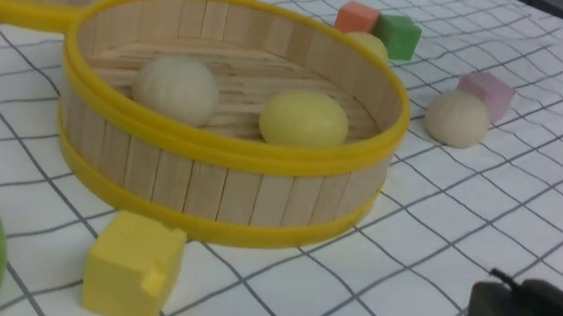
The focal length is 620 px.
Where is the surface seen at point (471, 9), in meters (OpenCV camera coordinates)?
(0.268, -0.208, 0.888)

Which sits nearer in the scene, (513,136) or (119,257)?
(119,257)

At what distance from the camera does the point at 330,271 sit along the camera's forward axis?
0.34 meters

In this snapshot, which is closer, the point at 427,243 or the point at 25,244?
the point at 25,244

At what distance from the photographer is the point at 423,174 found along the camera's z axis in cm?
46.9

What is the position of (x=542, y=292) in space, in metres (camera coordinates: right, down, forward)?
(0.045, 0.023, 0.109)

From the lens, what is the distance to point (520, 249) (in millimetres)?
410

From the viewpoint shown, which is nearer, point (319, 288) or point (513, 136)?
point (319, 288)

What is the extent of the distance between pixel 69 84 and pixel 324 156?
0.478 feet

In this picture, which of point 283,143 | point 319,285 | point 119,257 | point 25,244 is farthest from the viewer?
point 283,143

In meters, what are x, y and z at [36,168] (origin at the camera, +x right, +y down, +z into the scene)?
(-0.139, 0.006, 0.351)

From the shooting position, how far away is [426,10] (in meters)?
0.83

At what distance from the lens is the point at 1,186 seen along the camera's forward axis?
0.33 meters

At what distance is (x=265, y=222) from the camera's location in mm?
337

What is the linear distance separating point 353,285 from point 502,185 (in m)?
0.20

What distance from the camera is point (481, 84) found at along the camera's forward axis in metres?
0.56

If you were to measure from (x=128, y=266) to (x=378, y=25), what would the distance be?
44.0cm

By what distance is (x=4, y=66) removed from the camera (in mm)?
429

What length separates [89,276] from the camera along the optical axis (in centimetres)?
26.8

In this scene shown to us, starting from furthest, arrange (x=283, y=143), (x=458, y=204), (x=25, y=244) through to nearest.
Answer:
1. (x=458, y=204)
2. (x=283, y=143)
3. (x=25, y=244)

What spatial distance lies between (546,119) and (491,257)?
0.897ft

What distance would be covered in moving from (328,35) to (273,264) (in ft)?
0.72

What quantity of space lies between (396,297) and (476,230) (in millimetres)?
108
